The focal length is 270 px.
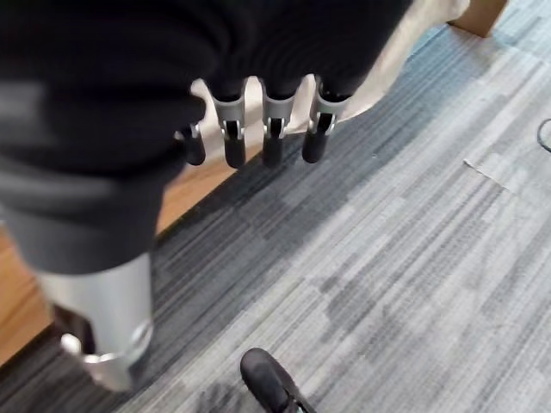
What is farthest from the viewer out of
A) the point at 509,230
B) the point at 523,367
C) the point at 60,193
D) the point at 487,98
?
the point at 487,98

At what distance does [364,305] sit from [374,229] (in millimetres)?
180

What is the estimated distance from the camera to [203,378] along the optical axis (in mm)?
556

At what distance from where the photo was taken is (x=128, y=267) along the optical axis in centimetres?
10.4

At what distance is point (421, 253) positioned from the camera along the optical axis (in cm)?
61.3

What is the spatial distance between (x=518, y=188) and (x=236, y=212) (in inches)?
27.20

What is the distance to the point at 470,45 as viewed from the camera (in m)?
0.848

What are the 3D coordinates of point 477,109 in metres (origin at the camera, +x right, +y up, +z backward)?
(0.579, 0.313, -0.751)

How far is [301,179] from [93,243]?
65.6 cm

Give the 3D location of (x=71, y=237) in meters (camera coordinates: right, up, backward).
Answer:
(-0.057, -0.005, -0.078)

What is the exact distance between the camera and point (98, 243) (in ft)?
0.255

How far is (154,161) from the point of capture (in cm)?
7.3

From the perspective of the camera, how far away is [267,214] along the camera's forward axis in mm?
678

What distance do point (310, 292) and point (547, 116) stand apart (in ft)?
2.661

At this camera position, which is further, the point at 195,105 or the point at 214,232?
the point at 214,232

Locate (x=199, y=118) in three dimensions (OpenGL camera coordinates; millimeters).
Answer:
(-21, 31, -80)

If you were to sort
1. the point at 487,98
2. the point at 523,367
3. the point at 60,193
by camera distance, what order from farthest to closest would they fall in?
the point at 487,98 > the point at 523,367 > the point at 60,193

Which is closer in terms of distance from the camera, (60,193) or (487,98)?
(60,193)

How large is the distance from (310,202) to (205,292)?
1.096 ft

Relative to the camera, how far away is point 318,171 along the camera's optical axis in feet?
2.337

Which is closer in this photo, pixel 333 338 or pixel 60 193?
pixel 60 193

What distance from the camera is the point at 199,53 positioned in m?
0.062

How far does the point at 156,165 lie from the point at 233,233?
59.6 centimetres
